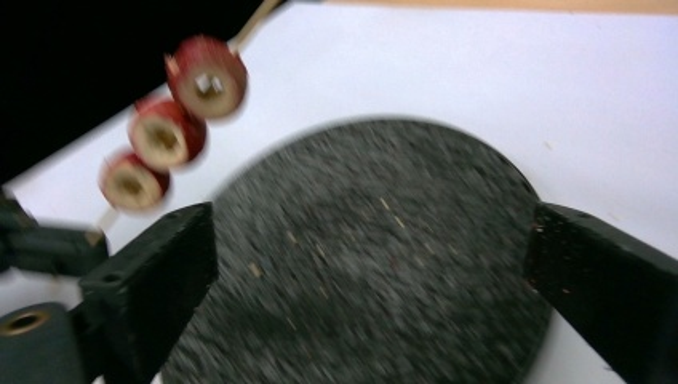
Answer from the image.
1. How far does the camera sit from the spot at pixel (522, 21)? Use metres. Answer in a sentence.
The depth of the spot at pixel (522, 21) is 0.314 m.
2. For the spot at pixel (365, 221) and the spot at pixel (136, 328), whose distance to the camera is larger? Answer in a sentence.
In terms of distance to the camera, between the spot at pixel (365, 221) and the spot at pixel (136, 328) the larger belongs to the spot at pixel (365, 221).
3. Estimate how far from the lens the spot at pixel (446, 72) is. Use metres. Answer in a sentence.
The z-distance from the camera to the spot at pixel (446, 72) is 0.298 m.
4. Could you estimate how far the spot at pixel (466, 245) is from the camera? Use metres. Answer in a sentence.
The depth of the spot at pixel (466, 245) is 0.172 m.
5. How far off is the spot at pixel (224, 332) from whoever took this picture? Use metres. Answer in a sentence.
The camera's distance to the spot at pixel (224, 332) comes out to 0.183 m.
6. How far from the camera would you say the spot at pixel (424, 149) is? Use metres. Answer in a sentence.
In this image, the depth of the spot at pixel (424, 149) is roughly 0.219 m.
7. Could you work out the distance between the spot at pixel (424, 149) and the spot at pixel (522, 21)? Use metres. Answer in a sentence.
The estimated distance from the spot at pixel (522, 21) to the spot at pixel (424, 149) is 0.196 m.
